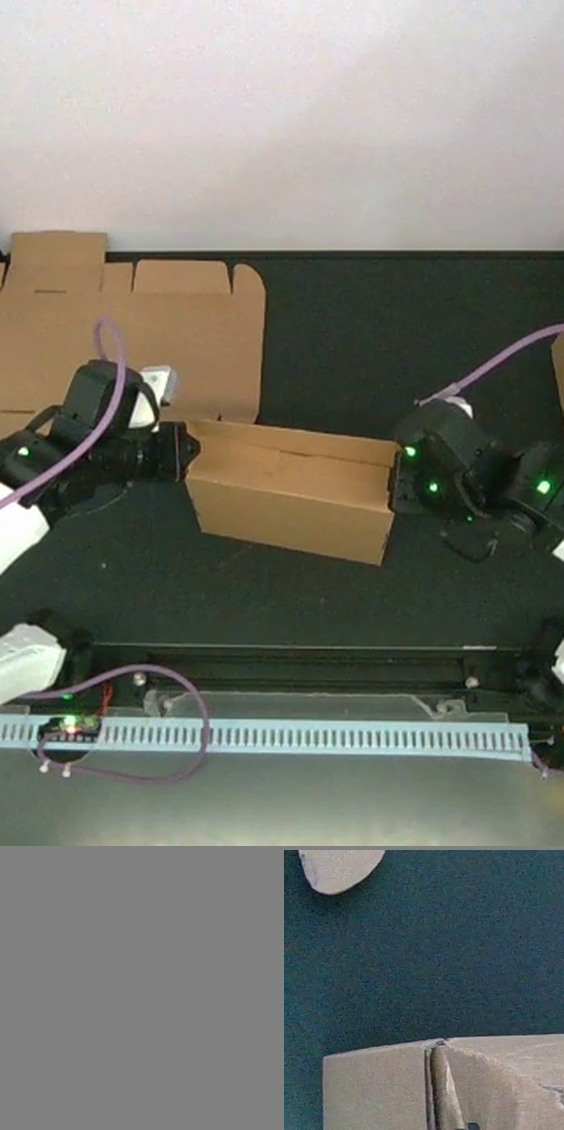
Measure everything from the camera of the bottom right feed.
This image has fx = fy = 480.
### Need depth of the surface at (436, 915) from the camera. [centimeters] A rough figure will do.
30 cm

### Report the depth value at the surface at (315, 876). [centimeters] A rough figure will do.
27 cm

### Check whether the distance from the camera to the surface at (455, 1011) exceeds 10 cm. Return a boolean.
true

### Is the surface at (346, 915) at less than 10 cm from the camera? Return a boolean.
false

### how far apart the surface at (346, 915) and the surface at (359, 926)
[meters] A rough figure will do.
0.01 m

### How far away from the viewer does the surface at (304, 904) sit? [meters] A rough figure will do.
0.28 m

